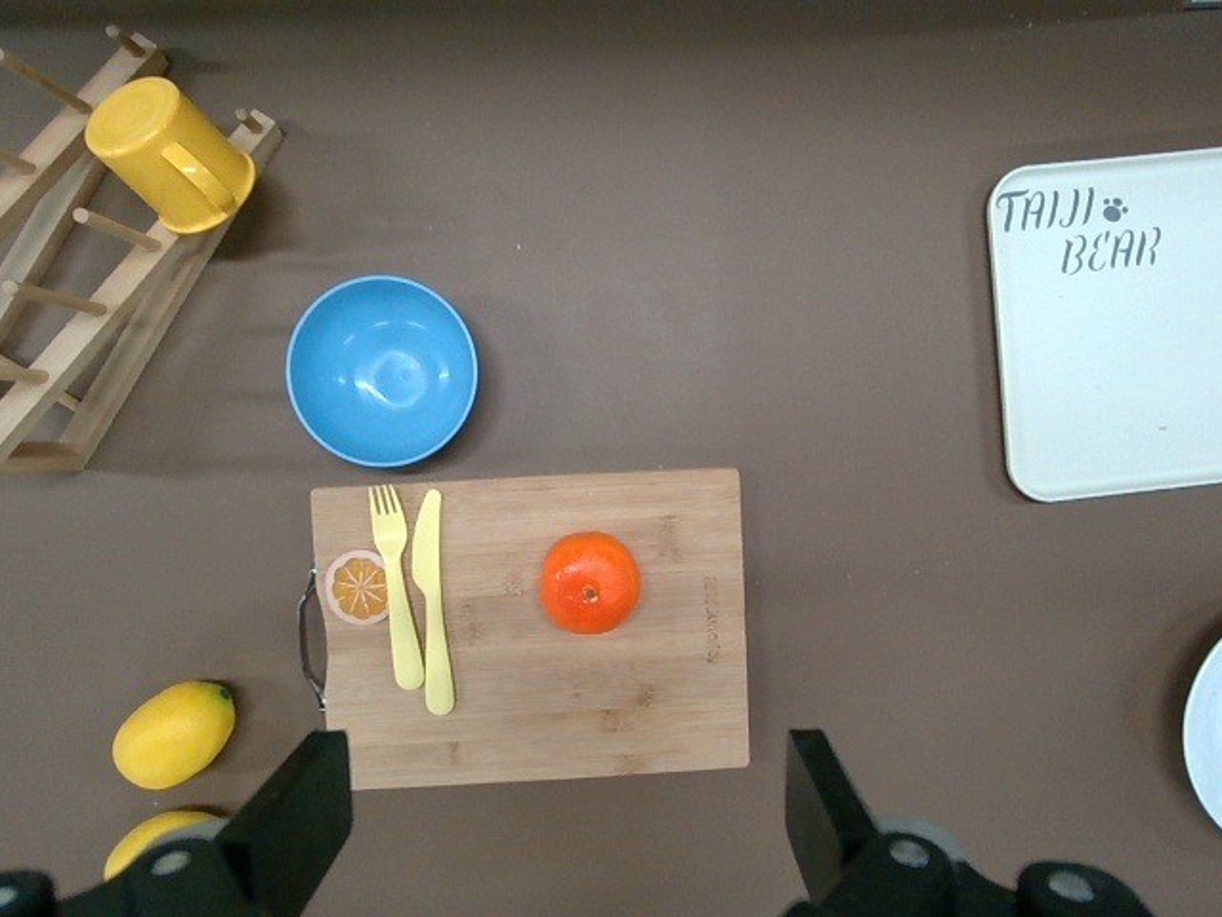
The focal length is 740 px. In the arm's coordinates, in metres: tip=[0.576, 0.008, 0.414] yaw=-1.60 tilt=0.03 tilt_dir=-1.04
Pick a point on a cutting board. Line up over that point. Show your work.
Cutting board: at (638, 698)
Where the gripper would land: (593, 508)
Error right in the picture ≈ 0.031 m
Error up in the picture ≈ -0.148 m
Picture right, in the arm's axes = (cos(yaw), sin(yaw)) = (cos(-1.60), sin(-1.60)) = (-0.029, -1.000)
Picture up, in the arm's axes = (-sin(yaw), cos(yaw)) = (1.000, -0.029)
Move = error right × picture right + error up × picture up = 0.031 × (-0.029, -1.000) + (-0.148) × (1.000, -0.029) = (-0.149, -0.027) m
New position = tip + move = (0.576, 0.008) + (-0.149, -0.027) = (0.427, -0.019) m
Length of the move = √((-0.149)² + (-0.027)²) = 0.151 m
Lined up before moving (within 0.02 m)? 0.151 ≥ 0.02, so no
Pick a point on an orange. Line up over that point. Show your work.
Orange: at (592, 574)
Where the gripper would land: (593, 508)
Error right in the picture ≈ -0.001 m
Error up in the picture ≈ -0.039 m
Picture right, in the arm's axes = (cos(yaw), sin(yaw)) = (cos(-1.60), sin(-1.60)) = (-0.029, -1.000)
Picture up, in the arm's axes = (-sin(yaw), cos(yaw)) = (1.000, -0.029)
Move = error right × picture right + error up × picture up = -0.001 × (-0.029, -1.000) + (-0.039) × (1.000, -0.029) = (-0.039, 0.002) m
New position = tip + move = (0.576, 0.008) + (-0.039, 0.002) = (0.537, 0.010) m
Length of the move = √((-0.039)² + 0.002²) = 0.039 m
Lined up before moving (within 0.02 m)? 0.039 ≥ 0.02, so no
